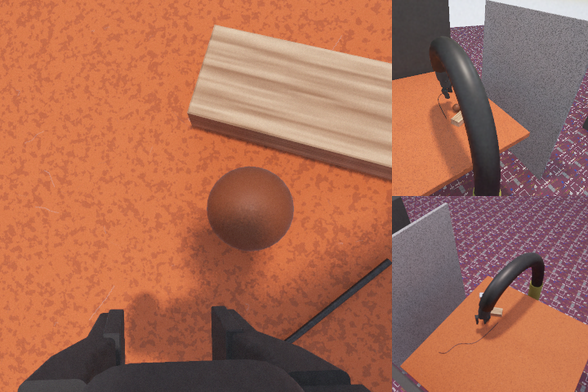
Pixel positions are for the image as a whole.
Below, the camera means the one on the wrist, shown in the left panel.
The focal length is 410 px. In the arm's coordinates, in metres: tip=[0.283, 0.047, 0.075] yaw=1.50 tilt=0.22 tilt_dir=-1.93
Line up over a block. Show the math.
Block: pixel (306, 101)
Going straight down, the gripper lands at: (185, 302)
Gap right in the picture ≈ 0.064 m
Gap up in the picture ≈ 0.102 m
Picture right, in the arm's axes = (cos(yaw), sin(yaw)) = (cos(1.50), sin(1.50)) = (0.071, 0.997)
Picture up, in the arm's axes = (-sin(yaw), cos(yaw)) = (-0.997, 0.071)
Move = gap right × picture right + gap up × picture up = 0.064 × (0.071, 0.997) + 0.102 × (-0.997, 0.071) = (-0.097, 0.071) m
New position = tip + move = (0.283, 0.047) + (-0.097, 0.071) = (0.186, 0.118) m
Length of the move = √((-0.097)² + 0.071²) = 0.120 m
Lined up already (within 0.02 m)? 0.120 ≥ 0.02, so no
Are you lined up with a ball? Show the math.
Ball: pixel (250, 208)
Going straight down, the gripper lands at: (185, 302)
Gap right in the picture ≈ 0.035 m
Gap up in the picture ≈ 0.052 m
Picture right, in the arm's axes = (cos(yaw), sin(yaw)) = (cos(1.50), sin(1.50)) = (0.071, 0.997)
Picture up, in the arm's axes = (-sin(yaw), cos(yaw)) = (-0.997, 0.071)
Move = gap right × picture right + gap up × picture up = 0.035 × (0.071, 0.997) + 0.052 × (-0.997, 0.071) = (-0.049, 0.039) m
New position = tip + move = (0.283, 0.047) + (-0.049, 0.039) = (0.234, 0.086) m
Length of the move = √((-0.049)² + 0.039²) = 0.063 m
Lined up (within 0.02 m)? 0.063 ≥ 0.02, so no
